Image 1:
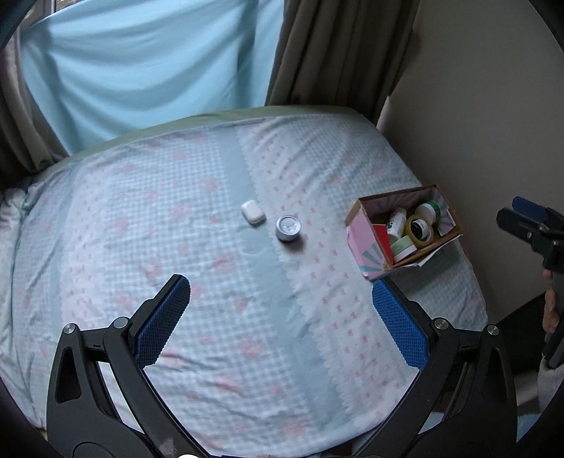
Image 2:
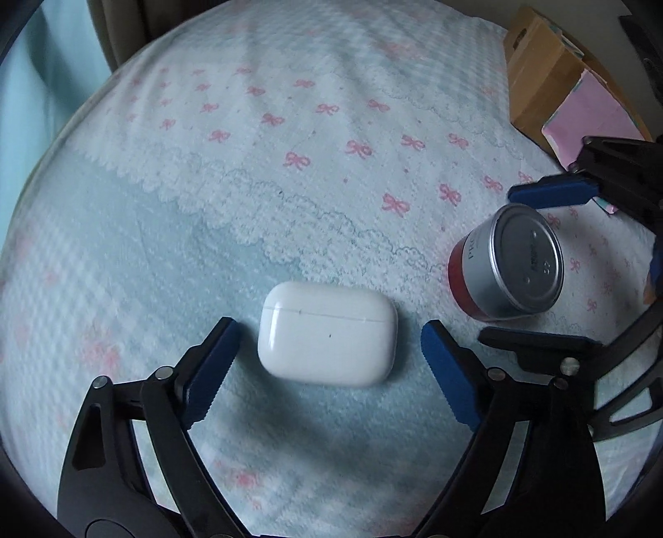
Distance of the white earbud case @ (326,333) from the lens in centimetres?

Around 9.6 centimetres.

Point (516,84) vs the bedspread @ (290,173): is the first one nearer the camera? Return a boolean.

False

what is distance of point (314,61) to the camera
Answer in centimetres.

Around 17.4 centimetres.

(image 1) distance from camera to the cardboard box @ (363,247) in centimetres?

Around 46.2 centimetres.

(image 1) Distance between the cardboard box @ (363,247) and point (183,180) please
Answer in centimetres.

Around 48.8 centimetres.

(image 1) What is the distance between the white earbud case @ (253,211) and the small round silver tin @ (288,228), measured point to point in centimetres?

Around 9.6 centimetres.

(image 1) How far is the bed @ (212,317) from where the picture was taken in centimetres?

Around 37.8 centimetres.

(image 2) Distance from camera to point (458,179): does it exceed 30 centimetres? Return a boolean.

False

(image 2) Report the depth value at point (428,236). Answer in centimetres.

Around 12.8 centimetres.

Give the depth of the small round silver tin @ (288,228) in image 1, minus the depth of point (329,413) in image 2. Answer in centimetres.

37.2 centimetres.

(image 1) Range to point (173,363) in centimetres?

Around 30.9 centimetres.

